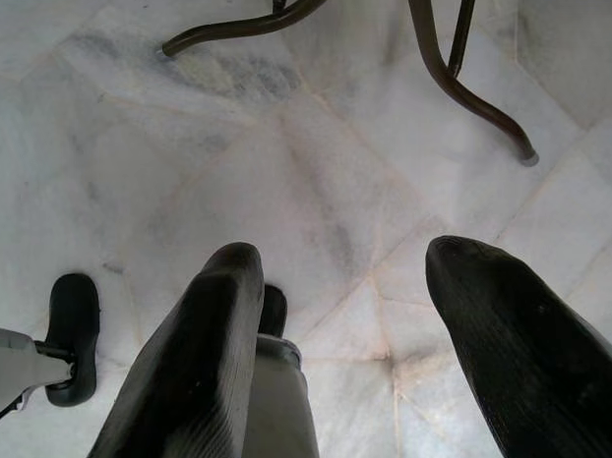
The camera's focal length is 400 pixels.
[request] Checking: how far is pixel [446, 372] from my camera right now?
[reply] approx. 63.6 centimetres
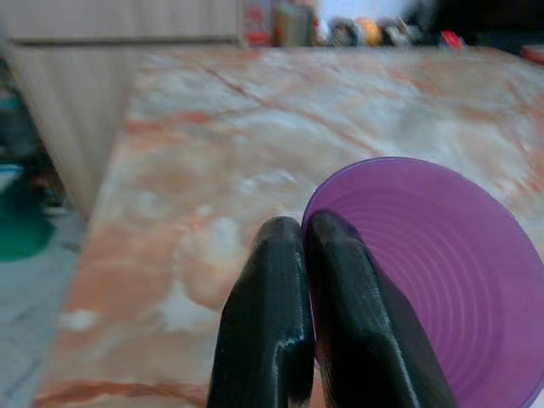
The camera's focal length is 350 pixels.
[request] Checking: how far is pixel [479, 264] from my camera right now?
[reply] approx. 11.6 centimetres
